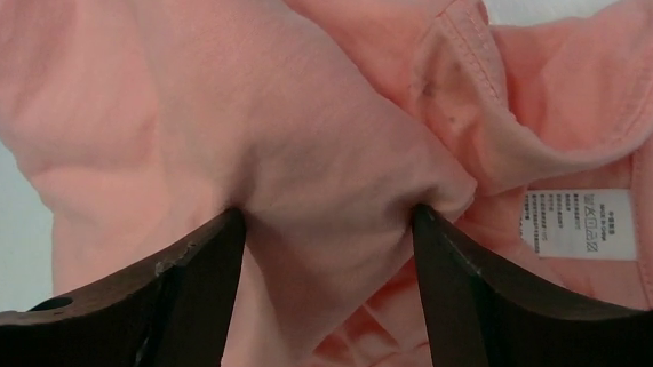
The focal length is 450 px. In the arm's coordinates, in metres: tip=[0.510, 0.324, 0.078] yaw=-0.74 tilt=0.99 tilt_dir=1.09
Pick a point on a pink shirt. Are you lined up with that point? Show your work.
Pink shirt: at (205, 87)
Spot straight below the gripper: (328, 217)
Error right in the picture ≈ -0.026 m
Error up in the picture ≈ 0.039 m
Picture right, in the arm's axes = (cos(yaw), sin(yaw)) = (cos(-0.74), sin(-0.74)) = (0.738, -0.674)
Picture up, in the arm's axes = (-sin(yaw), cos(yaw)) = (0.674, 0.738)
Move = error right · picture right + error up · picture up = -0.026 · (0.738, -0.674) + 0.039 · (0.674, 0.738) = (0.007, 0.046) m
New position = tip + move = (0.510, 0.324) + (0.007, 0.046) = (0.517, 0.370) m
Distance to move = √(0.007² + 0.046²) = 0.047 m
Lined up (within 0.02 m)? 0.047 ≥ 0.02, so no
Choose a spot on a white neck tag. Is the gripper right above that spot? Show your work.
White neck tag: at (579, 222)
Spot straight below the gripper: (328, 217)
Error right in the picture ≈ 0.079 m
Error up in the picture ≈ -0.004 m
Picture right, in the arm's axes = (cos(yaw), sin(yaw)) = (cos(-0.74), sin(-0.74)) = (0.738, -0.674)
Picture up, in the arm's axes = (-sin(yaw), cos(yaw)) = (0.674, 0.738)
Move = error right · picture right + error up · picture up = 0.079 · (0.738, -0.674) + (-0.004) · (0.674, 0.738) = (0.056, -0.056) m
New position = tip + move = (0.510, 0.324) + (0.056, -0.056) = (0.566, 0.268) m
Distance to move = √(0.056² + (-0.056)²) = 0.079 m
Lined up (within 0.02 m)? 0.079 ≥ 0.02, so no
